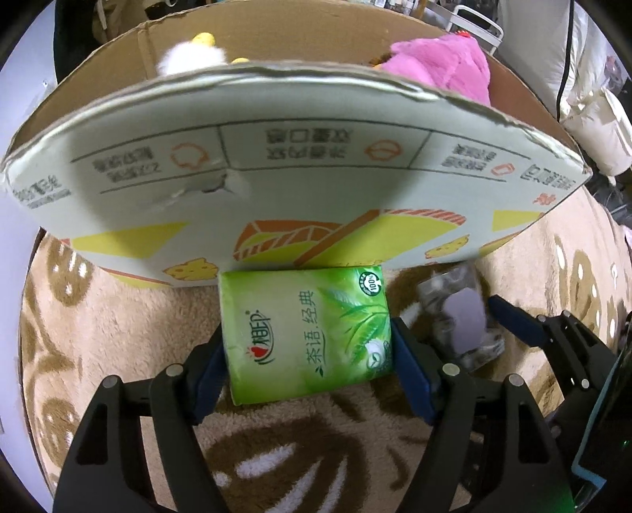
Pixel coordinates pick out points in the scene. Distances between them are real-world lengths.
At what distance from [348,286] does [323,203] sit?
4.8 centimetres

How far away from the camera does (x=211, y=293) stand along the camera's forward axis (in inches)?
4.90

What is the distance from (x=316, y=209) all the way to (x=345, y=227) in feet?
0.055

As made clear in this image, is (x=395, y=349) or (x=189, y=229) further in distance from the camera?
(x=395, y=349)

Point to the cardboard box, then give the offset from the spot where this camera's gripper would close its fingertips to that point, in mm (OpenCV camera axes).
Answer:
(277,190), offset (-8, -50, -77)

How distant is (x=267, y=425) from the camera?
10.6 cm

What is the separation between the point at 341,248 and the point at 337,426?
9.7 cm

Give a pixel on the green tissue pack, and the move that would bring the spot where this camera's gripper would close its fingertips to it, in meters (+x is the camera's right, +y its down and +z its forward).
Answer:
(306, 336), offset (-0.002, -0.005, -0.043)

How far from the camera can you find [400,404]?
0.118 meters

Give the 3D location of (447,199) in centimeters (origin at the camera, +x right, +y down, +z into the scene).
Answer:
(4.2, -1.8, 6.7)

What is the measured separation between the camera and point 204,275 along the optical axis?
0.345 feet

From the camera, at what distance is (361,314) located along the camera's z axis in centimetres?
9.8

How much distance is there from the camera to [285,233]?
0.077 meters

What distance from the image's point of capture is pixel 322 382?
3.35 inches

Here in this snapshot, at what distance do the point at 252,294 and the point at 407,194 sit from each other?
0.062m

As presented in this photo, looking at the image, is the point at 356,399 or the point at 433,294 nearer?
the point at 356,399

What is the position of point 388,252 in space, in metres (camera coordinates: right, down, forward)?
(0.034, -0.002, 0.107)

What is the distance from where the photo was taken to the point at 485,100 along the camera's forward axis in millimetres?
86
